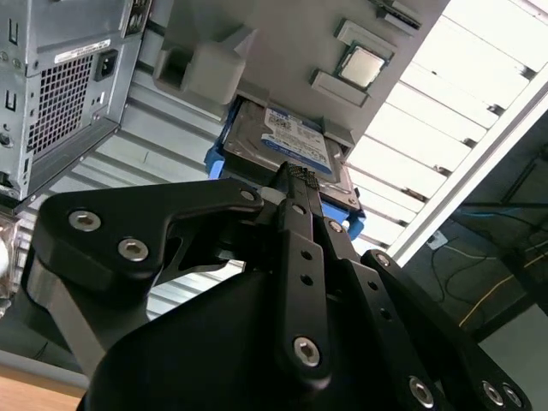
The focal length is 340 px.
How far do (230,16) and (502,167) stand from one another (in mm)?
1299

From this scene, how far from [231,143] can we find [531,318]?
1.917 meters

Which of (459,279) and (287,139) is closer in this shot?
(287,139)

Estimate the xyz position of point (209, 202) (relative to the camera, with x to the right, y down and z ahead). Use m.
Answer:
(-0.018, 0.000, 0.099)

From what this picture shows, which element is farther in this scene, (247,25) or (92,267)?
(247,25)

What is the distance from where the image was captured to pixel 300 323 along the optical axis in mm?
69

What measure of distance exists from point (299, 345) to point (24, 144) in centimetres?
21.4

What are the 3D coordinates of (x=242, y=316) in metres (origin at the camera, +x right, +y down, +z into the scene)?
(-0.006, 0.024, 0.074)

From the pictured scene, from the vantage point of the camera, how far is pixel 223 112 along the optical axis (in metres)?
0.353

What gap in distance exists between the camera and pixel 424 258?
150.3 cm

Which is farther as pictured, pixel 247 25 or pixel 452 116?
pixel 452 116

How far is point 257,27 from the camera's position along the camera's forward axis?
0.308 meters

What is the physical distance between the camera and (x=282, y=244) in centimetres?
9.5

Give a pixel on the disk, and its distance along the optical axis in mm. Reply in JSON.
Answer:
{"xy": [291, 142], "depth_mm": 271}

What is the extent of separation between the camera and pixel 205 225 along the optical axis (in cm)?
10.1

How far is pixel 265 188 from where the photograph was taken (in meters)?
0.137

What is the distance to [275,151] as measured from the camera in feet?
0.793

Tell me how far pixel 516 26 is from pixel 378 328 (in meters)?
0.358
